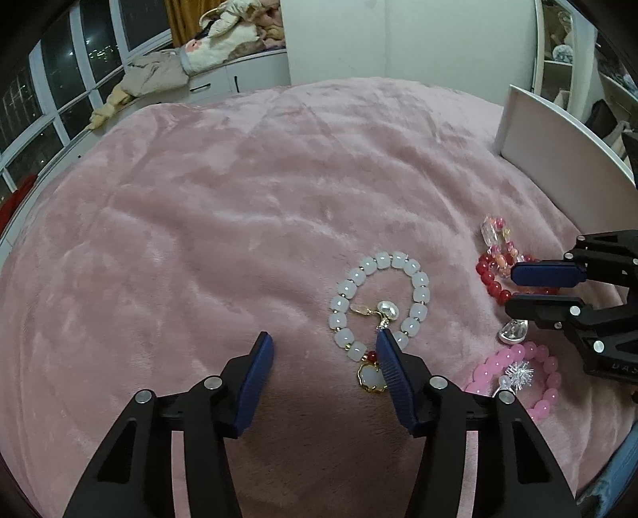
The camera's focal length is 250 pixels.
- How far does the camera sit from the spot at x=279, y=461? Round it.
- 9 centimetres
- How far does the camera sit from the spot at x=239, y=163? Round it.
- 21 centimetres
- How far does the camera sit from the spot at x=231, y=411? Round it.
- 7 centimetres
